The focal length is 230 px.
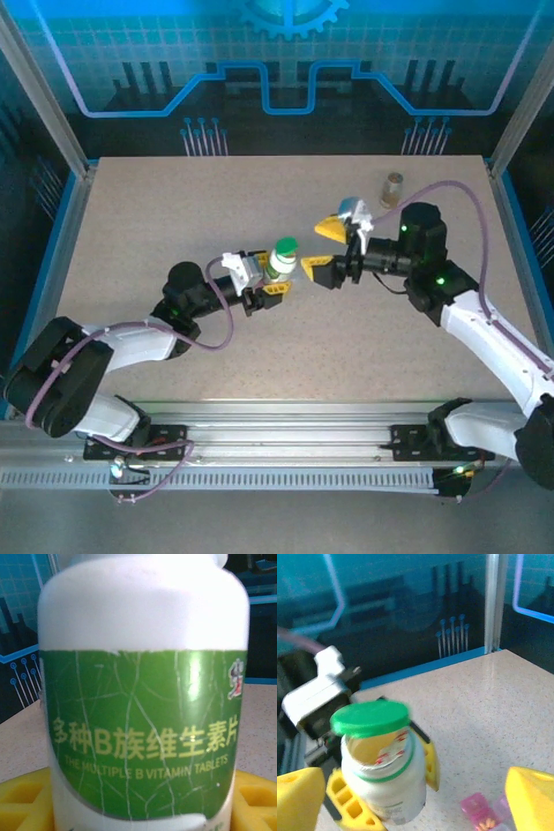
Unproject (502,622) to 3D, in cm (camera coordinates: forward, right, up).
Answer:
(81.1, 31.0, 25.0)

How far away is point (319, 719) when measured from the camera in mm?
168

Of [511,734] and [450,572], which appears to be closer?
[511,734]

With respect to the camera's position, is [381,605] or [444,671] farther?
[444,671]

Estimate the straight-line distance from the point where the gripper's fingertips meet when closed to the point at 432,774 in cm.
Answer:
9.5

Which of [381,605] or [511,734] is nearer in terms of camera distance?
[511,734]

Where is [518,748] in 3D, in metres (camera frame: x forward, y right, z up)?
(0.461, 0.210, -0.114)

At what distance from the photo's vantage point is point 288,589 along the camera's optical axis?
0.580 meters

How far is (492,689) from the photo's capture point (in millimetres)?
639

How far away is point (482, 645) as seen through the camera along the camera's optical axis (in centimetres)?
88.9

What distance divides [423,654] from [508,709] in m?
0.374

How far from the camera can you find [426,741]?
196 mm

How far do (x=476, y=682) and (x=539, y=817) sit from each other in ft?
2.053

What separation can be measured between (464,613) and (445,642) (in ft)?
0.386

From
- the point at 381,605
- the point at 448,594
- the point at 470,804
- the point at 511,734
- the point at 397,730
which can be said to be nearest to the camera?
the point at 397,730

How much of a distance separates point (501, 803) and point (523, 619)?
0.573 metres

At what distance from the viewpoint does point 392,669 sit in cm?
80.5

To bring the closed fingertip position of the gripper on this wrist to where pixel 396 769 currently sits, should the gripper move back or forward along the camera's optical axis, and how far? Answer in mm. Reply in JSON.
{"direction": "forward", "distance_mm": 24}

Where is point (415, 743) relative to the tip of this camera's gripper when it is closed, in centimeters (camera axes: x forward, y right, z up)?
(3.7, 0.0, 0.6)

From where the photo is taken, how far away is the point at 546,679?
0.644 metres

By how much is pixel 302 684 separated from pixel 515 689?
1.810 ft

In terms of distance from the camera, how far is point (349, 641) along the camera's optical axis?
70.2cm

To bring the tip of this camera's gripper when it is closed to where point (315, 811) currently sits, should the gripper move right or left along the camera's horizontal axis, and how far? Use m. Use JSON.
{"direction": "left", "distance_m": 0.038}

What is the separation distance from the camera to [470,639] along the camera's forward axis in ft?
2.802

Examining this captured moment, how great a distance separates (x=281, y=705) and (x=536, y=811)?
11.50 inches

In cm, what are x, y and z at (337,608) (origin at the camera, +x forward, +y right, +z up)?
(64.3, -22.4, 24.1)

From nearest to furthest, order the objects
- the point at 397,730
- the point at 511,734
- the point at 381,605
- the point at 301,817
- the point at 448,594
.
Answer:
1. the point at 301,817
2. the point at 397,730
3. the point at 511,734
4. the point at 381,605
5. the point at 448,594
